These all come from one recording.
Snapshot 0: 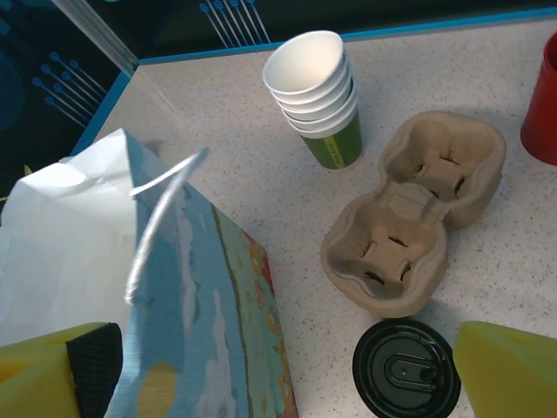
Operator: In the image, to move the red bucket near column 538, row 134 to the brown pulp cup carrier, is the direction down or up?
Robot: down
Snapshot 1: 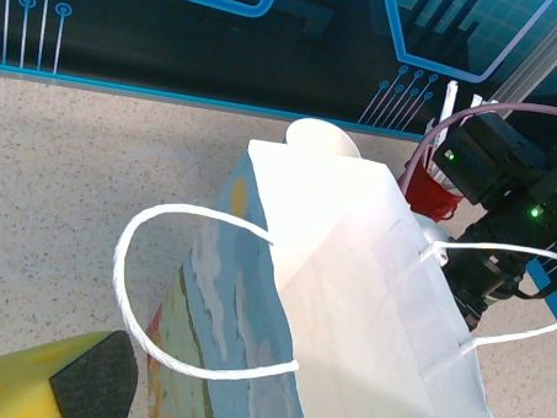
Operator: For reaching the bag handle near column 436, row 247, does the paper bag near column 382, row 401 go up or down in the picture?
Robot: up
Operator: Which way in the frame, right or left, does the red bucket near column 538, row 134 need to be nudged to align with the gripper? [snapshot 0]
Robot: left
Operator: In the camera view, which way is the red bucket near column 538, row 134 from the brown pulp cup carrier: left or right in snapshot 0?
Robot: right
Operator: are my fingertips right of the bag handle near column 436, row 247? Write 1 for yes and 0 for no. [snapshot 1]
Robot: 0
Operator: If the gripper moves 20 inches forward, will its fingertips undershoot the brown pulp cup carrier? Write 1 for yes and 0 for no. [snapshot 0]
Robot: 0
